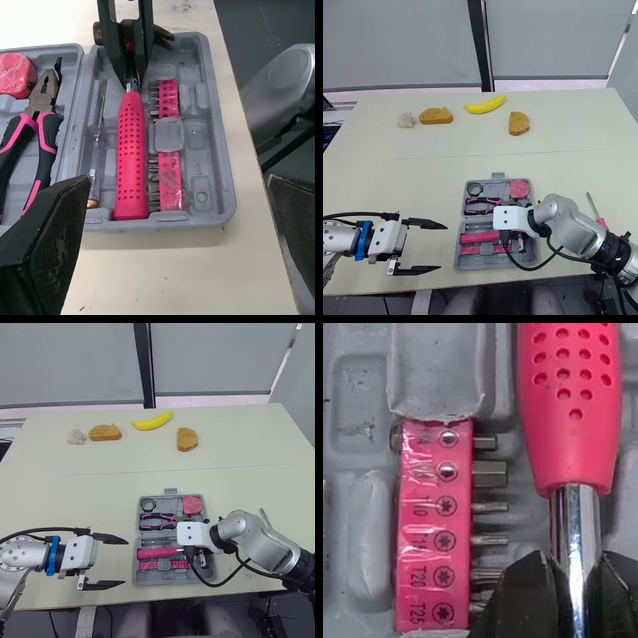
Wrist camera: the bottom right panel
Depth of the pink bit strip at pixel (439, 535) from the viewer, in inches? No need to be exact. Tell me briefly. The distance from the camera to the pink bit strip at pixel (439, 535) is 4 inches.
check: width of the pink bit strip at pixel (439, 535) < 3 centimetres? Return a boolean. True
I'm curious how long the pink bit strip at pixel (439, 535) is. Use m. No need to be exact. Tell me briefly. The physical length of the pink bit strip at pixel (439, 535) comes to roughly 0.05 metres.
